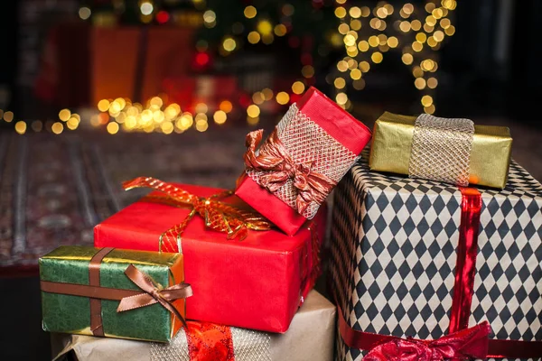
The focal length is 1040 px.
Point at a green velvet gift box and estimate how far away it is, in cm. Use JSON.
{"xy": [114, 292], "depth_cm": 131.6}
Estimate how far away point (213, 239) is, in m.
1.344
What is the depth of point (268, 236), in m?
1.368
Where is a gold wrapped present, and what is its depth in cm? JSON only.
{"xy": [463, 150], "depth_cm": 130.9}
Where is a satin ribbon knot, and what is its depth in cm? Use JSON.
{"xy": [200, 208], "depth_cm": 142.8}
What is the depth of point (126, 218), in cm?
141.1
